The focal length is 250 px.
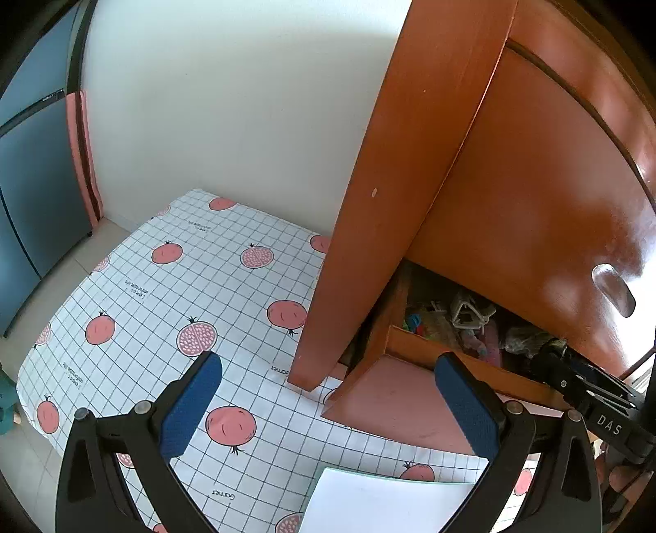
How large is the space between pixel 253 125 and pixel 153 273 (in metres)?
0.401

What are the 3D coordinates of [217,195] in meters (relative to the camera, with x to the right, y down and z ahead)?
(-0.319, -0.254, 0.665)

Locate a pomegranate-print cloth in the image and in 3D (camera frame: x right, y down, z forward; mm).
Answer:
(185,287), at (-270, 11, 430)

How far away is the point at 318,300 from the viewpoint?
213mm

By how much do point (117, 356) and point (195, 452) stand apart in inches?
8.16

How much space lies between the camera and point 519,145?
0.089 metres

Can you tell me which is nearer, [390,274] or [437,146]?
[437,146]

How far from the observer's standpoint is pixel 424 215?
0.439 feet

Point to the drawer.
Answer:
(431, 349)

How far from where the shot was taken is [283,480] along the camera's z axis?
264 mm

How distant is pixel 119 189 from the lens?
782 millimetres

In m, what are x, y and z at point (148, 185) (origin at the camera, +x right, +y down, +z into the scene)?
(-0.663, -0.359, 0.718)

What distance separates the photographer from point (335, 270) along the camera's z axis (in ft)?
0.604

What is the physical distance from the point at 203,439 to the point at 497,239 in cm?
40.0

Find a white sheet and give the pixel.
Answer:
[381,500]

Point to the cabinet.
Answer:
(410, 164)

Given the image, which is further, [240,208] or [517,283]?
[240,208]

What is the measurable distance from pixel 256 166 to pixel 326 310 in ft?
1.656

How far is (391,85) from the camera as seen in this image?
0.092 metres

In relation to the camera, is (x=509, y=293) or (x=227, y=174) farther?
(x=227, y=174)

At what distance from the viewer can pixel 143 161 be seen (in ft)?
2.135
